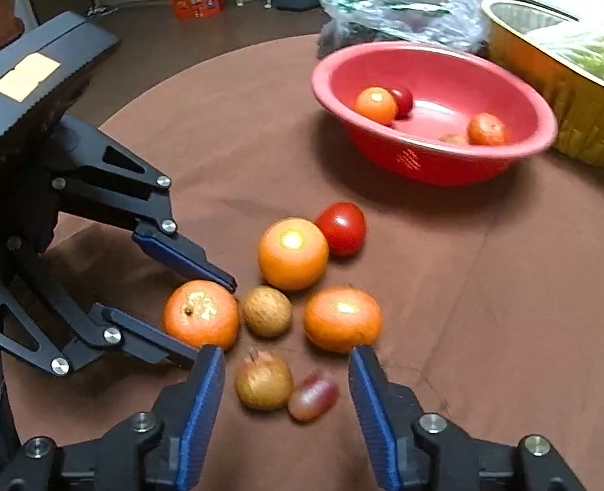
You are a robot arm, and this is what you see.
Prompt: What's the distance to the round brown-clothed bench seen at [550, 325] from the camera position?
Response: 7.0 inches

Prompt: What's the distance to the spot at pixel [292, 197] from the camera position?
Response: 10.1 inches

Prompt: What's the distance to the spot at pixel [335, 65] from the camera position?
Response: 11.1 inches

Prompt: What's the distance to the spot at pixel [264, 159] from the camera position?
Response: 11.4 inches

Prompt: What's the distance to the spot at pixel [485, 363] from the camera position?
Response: 6.6 inches

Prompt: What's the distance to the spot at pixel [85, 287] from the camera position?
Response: 8.5 inches

